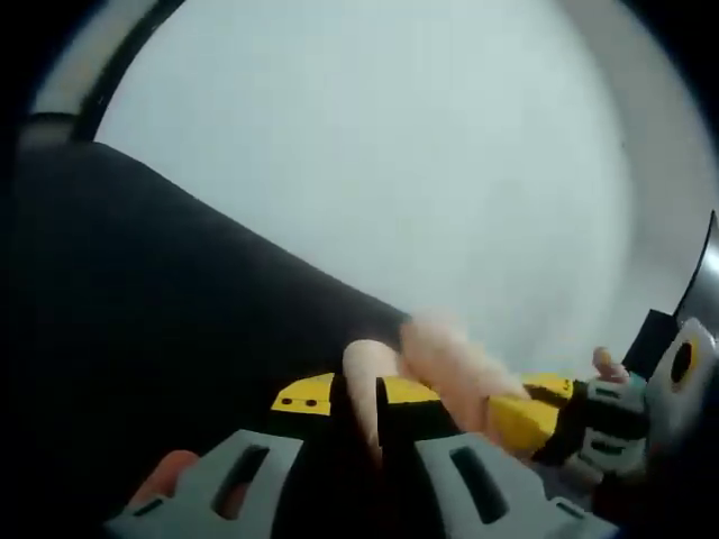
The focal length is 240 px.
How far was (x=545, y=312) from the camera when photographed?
75.4 cm

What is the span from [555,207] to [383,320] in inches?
26.06

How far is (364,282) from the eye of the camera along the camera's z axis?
18.84 inches

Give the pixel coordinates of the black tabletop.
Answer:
(169, 337)

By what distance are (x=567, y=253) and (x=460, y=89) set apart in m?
0.721

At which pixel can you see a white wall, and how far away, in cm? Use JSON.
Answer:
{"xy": [393, 146], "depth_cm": 38.4}

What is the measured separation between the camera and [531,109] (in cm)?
41.2

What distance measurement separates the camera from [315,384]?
103 mm

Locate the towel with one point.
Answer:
(449, 359)

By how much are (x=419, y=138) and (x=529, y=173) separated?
13.81 inches

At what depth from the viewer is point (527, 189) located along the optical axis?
500mm

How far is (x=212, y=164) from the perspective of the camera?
30.9cm

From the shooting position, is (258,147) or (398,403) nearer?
(398,403)

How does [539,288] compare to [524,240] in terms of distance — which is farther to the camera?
[539,288]

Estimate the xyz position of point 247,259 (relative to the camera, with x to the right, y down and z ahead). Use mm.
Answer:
(-147, -14, 273)

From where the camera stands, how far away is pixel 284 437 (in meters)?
0.060

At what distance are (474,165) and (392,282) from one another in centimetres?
31.4

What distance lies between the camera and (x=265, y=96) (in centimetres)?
28.7

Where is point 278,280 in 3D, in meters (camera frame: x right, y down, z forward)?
(-0.109, 0.012, 0.284)

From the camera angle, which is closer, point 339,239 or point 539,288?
point 339,239
